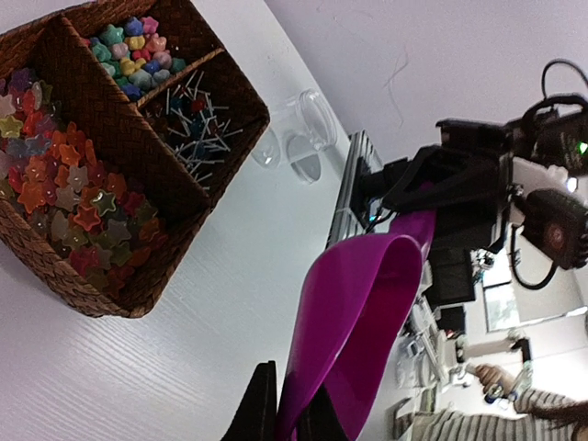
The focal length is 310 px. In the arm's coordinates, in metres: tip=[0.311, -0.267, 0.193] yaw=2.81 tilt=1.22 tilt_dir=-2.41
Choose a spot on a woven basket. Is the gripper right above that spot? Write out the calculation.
Woven basket: pixel (48, 45)
Going straight down, the gripper lands at: (89, 356)
Error right in the picture ≈ -0.128 m
Error up in the picture ≈ 0.188 m
Picture right, in the arm's axes = (cos(yaw), sin(yaw)) = (cos(2.81), sin(2.81)) = (-0.946, 0.326)
Picture up, in the arm's axes = (-sin(yaw), cos(yaw)) = (-0.326, -0.946)
Move = error right * picture right + error up * picture up = -0.128 * (-0.946, 0.326) + 0.188 * (-0.326, -0.946) = (0.060, -0.220) m
Target = tip + move = (0.311, -0.267) + (0.060, -0.220) = (0.371, -0.487) m
Length of the move = sqrt(0.060^2 + (-0.220)^2) = 0.228 m
Lined up (within 0.02 m)? 0.228 >= 0.02, so no
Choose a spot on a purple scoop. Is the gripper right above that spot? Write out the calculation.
Purple scoop: pixel (360, 288)
Going straight down, the gripper lands at: (89, 356)
Error right in the picture ≈ 0.001 m
Error up in the picture ≈ 0.026 m
Picture right, in the arm's axes = (cos(yaw), sin(yaw)) = (cos(2.81), sin(2.81)) = (-0.946, 0.326)
Picture up, in the arm's axes = (-sin(yaw), cos(yaw)) = (-0.326, -0.946)
Move = error right * picture right + error up * picture up = 0.001 * (-0.946, 0.326) + 0.026 * (-0.326, -0.946) = (-0.009, -0.024) m
Target = tip + move = (0.311, -0.267) + (-0.009, -0.024) = (0.302, -0.291) m
Length of the move = sqrt((-0.009)^2 + (-0.024)^2) = 0.026 m
Lined up (within 0.02 m)? 0.026 >= 0.02, so no
